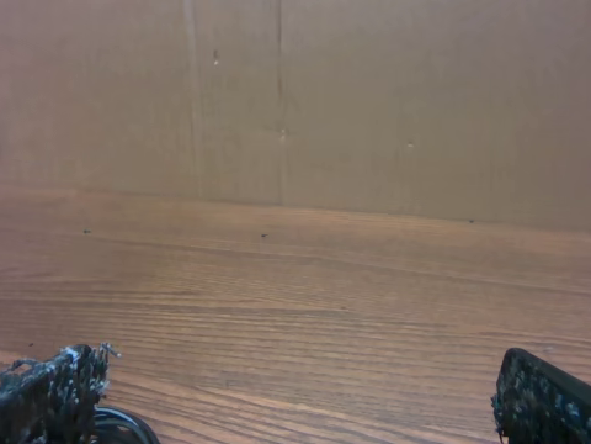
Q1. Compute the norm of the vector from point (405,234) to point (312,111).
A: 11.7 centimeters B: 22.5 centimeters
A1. B

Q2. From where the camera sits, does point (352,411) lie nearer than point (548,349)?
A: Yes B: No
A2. A

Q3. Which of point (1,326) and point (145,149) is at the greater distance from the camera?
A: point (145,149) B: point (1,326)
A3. A

